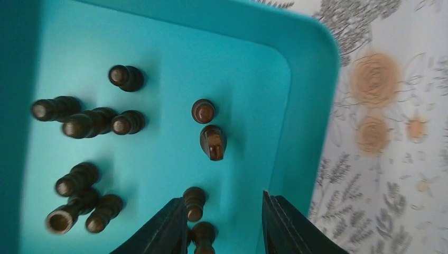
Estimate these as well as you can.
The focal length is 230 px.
In my own camera frame, to point at the dark pawn seen at (50, 109) I have to go up.
In the plane normal to the approach direction, the tool must move to align with the teal tray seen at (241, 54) by 0.3 inches right and 2.0 inches up.
In this image, the depth of the teal tray is roughly 5.9 inches.
I need to move sideways to line up with the dark pawn seen at (50, 109), and the move is 3.7 inches left.
Projected onto the approach axis, the distance from the fingertips to the dark pawn seen at (50, 109) comes to 1.4 inches.
